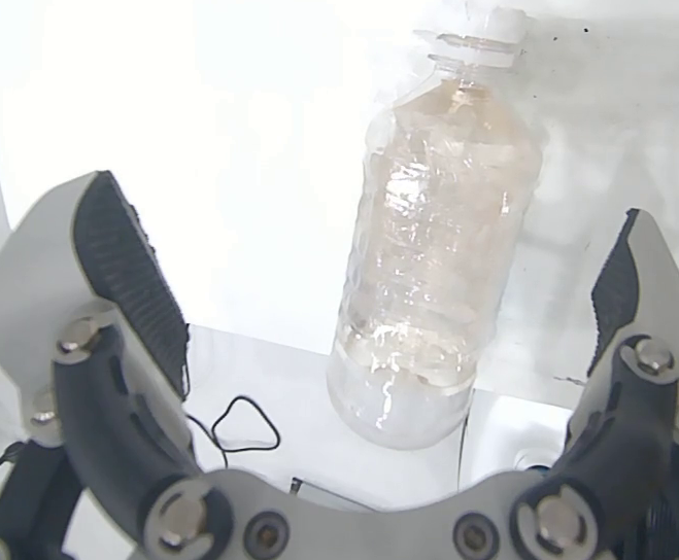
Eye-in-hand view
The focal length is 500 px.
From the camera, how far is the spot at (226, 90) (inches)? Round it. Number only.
9

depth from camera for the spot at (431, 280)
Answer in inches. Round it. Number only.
7

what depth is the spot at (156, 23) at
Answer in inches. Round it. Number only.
9

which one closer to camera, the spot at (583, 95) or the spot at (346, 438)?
spot at (583, 95)

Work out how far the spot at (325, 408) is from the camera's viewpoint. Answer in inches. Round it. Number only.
45

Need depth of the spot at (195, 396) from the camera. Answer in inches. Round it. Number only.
50

